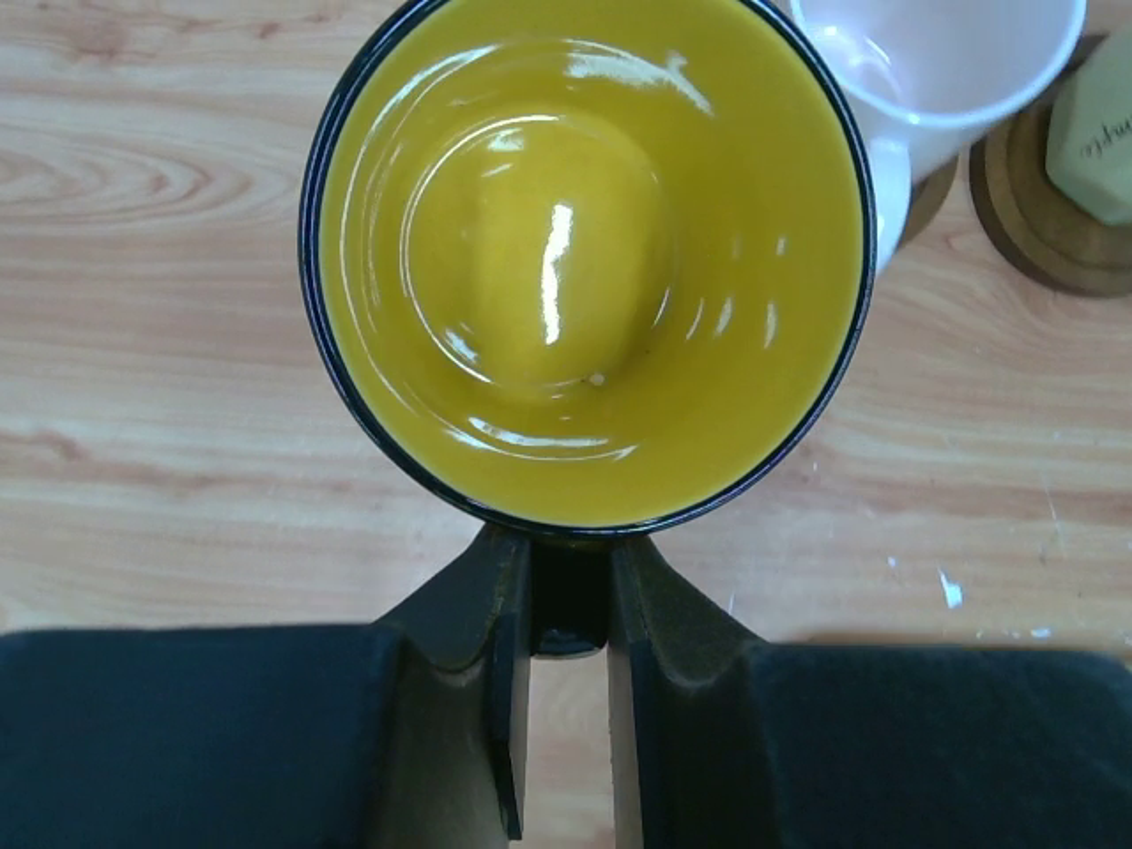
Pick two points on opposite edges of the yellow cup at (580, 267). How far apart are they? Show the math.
Actual size: about 8.5 cm
Endpoints: (301, 267), (872, 267)
Apparent size = 872 - 301 = 571 px
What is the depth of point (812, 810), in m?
0.029
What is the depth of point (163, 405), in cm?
27.7
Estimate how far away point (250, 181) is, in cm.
28.1
